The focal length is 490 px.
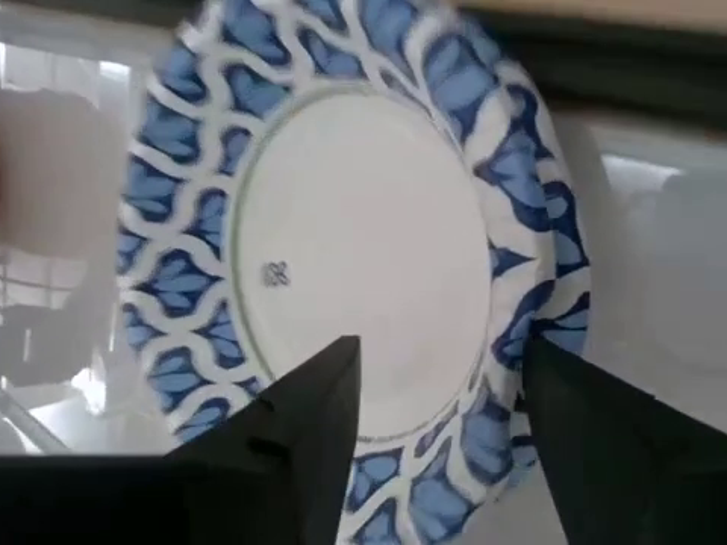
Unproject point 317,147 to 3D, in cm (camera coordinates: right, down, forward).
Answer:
(-1.7, -4.8, 19.0)

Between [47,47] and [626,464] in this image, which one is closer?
[626,464]

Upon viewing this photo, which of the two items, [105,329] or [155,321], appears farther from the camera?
[105,329]

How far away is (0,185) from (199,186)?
0.265m

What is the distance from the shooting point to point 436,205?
162 millimetres

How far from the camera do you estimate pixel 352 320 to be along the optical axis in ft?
0.616

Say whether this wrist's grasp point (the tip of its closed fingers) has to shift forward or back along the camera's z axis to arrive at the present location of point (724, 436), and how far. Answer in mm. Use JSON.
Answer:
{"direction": "back", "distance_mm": 47}

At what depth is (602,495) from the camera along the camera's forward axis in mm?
70

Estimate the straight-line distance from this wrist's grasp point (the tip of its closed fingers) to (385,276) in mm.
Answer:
72

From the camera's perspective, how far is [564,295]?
11.7 cm

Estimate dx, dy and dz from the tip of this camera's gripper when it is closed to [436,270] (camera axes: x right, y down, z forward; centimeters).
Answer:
(0.7, -2.0, 5.6)

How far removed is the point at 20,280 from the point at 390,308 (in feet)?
1.054

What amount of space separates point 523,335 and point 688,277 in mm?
65

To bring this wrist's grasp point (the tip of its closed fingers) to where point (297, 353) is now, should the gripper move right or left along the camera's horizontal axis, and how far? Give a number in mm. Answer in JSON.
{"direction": "left", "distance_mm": 45}

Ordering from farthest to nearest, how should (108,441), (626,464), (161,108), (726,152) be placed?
(108,441) > (161,108) > (726,152) > (626,464)

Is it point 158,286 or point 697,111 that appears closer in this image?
point 697,111

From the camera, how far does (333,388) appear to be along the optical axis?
0.261 feet

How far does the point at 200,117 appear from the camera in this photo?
19.9cm

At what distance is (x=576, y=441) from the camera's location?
3.03 inches

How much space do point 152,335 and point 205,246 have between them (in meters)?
0.043

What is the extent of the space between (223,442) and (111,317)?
275 millimetres

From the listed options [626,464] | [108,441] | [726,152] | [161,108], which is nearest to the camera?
[626,464]

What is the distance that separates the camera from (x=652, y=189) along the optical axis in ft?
0.471

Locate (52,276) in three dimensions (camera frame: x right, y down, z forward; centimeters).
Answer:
(-21.0, 0.3, 34.3)

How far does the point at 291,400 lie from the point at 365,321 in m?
0.110

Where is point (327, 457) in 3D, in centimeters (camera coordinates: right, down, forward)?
(-0.5, 2.9, 7.7)

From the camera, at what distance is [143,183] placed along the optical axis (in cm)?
20.8
